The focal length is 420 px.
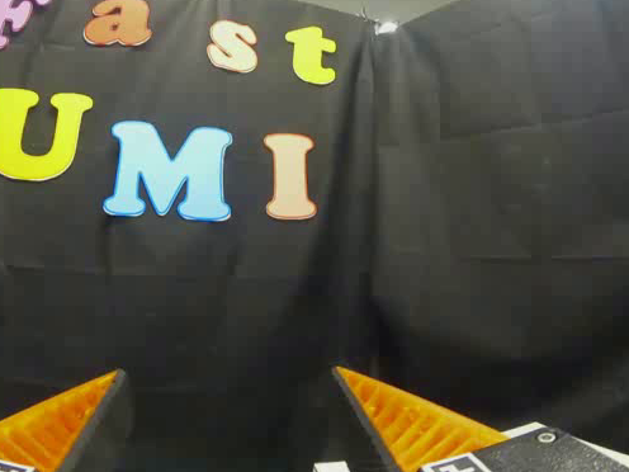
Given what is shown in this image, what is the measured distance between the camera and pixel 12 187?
93.5 cm

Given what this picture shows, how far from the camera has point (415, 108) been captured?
125.8 cm

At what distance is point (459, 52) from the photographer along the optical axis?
3.723ft

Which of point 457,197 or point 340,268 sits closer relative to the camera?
point 457,197

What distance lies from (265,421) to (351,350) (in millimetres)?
387

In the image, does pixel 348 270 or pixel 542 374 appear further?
pixel 348 270

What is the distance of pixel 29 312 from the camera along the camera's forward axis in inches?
36.41

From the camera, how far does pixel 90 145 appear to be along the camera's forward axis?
3.468ft

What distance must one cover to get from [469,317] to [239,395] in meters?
0.72

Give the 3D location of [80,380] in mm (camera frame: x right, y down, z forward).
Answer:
(-627, 484, 969)

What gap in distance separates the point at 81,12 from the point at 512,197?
155.3 cm

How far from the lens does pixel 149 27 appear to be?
1221 mm

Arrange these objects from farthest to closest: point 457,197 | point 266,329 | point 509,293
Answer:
point 266,329 → point 457,197 → point 509,293

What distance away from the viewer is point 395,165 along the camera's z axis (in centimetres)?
127.4

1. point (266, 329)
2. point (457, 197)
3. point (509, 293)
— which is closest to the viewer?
point (509, 293)

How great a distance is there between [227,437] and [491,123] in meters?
1.31

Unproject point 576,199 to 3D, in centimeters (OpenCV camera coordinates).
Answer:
(58.6, -7.3, 78.7)

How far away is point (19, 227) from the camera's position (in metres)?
0.93

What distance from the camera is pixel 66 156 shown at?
1.02m

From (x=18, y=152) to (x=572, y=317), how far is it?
4.886 ft

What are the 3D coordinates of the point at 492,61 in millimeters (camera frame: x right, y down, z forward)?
(540, -549, 1026)

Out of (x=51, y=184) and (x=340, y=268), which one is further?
(x=340, y=268)

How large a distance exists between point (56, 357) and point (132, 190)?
59.4 centimetres
